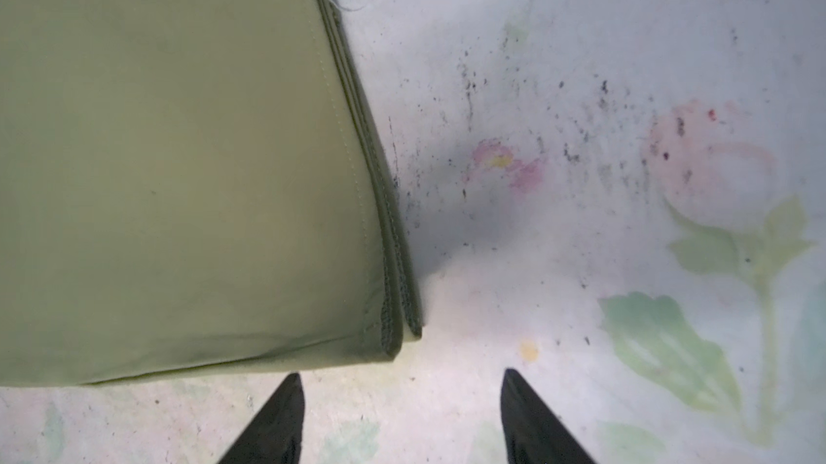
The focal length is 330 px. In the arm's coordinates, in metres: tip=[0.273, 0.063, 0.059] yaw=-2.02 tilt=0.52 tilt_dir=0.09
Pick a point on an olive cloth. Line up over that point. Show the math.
Olive cloth: pixel (160, 216)
Spot straight below the gripper: (425, 323)
Error right in the image ≈ -0.133 m
Error up in the image ≈ 0.041 m
Image right, in the arm's axes = (cos(yaw), sin(yaw)) = (cos(-2.02), sin(-2.02)) = (-0.434, -0.901)
Image up, in the arm's axes = (-sin(yaw), cos(yaw)) = (0.901, -0.434)
Move = error right * image right + error up * image up = -0.133 * (-0.434, -0.901) + 0.041 * (0.901, -0.434) = (0.095, 0.102) m
Target = tip + move = (0.273, 0.063) + (0.095, 0.102) = (0.368, 0.165) m
Distance to move = sqrt(0.095^2 + 0.102^2) = 0.139 m
Lined up before moving (within 0.02 m)? 0.139 >= 0.02, so no
